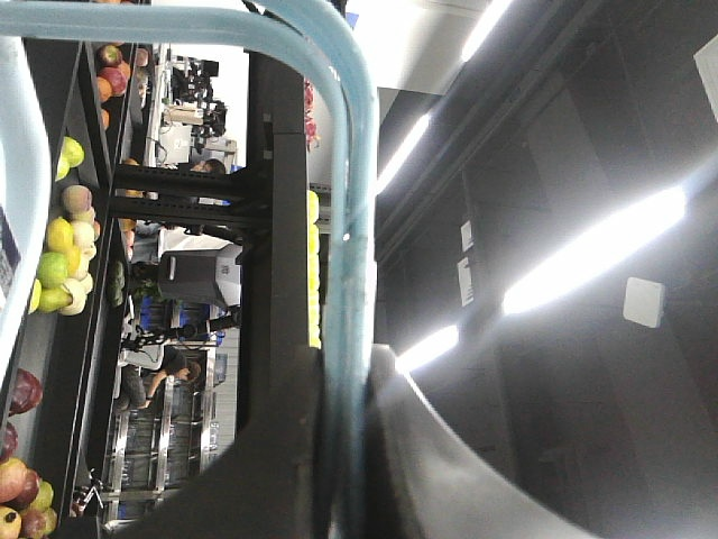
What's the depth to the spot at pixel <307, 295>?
Around 59.8 inches.

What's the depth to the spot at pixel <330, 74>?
Around 5.3 inches.

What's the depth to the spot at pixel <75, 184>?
Around 61.7 inches.

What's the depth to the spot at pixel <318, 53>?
Around 5.3 inches.

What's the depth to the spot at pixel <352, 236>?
Around 4.2 inches.

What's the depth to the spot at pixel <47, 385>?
Around 59.1 inches.

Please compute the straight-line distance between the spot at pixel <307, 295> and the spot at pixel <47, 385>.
Around 28.9 inches.

